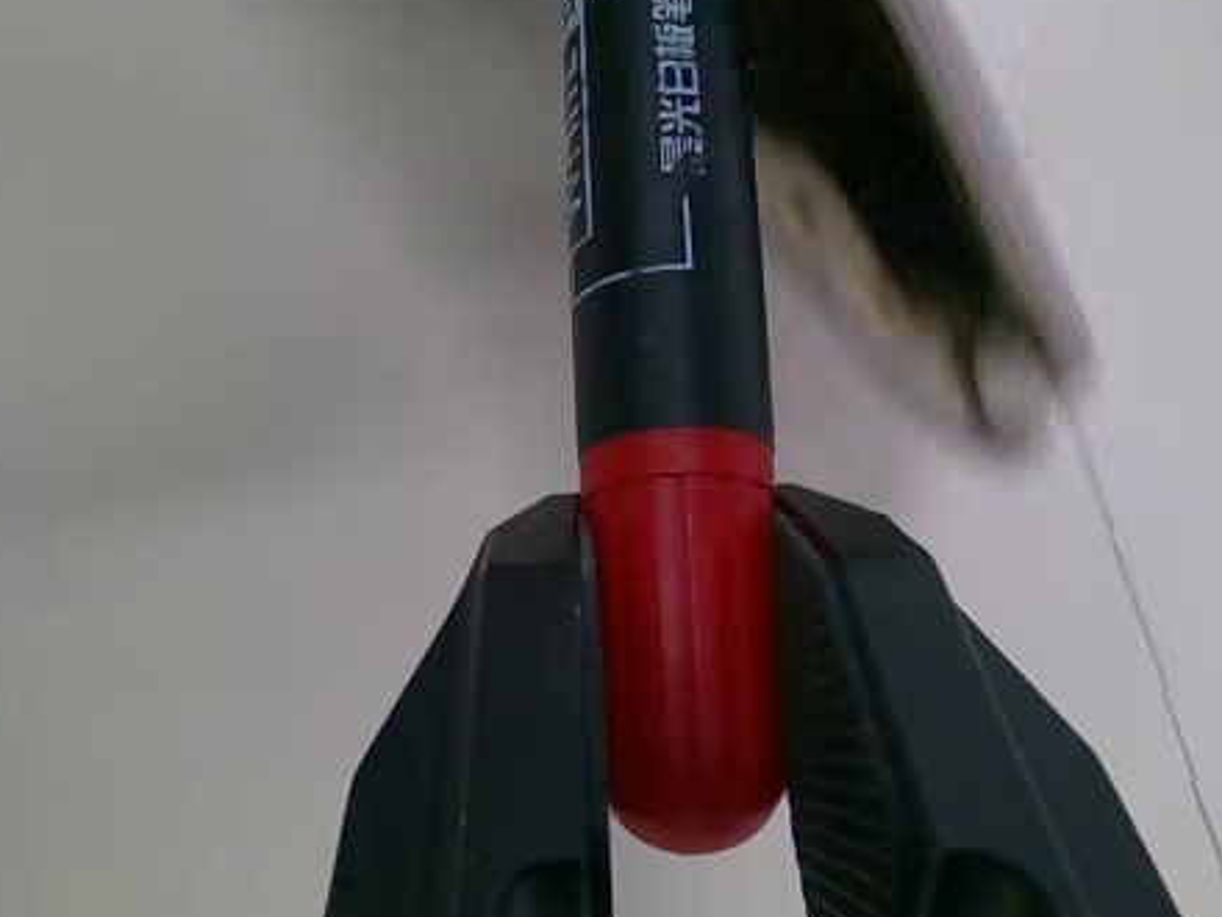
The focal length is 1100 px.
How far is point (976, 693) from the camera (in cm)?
6.6
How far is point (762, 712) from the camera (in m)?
0.086
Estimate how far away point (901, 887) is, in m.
0.060
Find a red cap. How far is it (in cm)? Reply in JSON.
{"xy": [676, 498], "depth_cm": 8.9}
